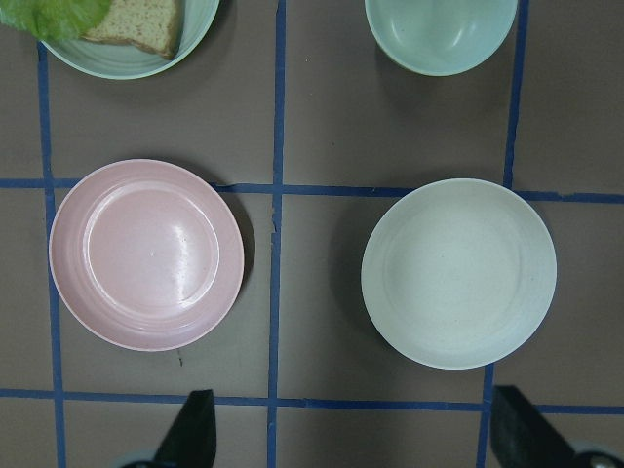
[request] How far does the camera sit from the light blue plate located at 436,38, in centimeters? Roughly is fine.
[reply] 45
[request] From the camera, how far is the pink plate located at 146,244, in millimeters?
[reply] 491
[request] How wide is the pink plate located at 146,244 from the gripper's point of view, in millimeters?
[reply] 207
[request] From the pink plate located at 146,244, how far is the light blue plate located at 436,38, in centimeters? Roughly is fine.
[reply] 37
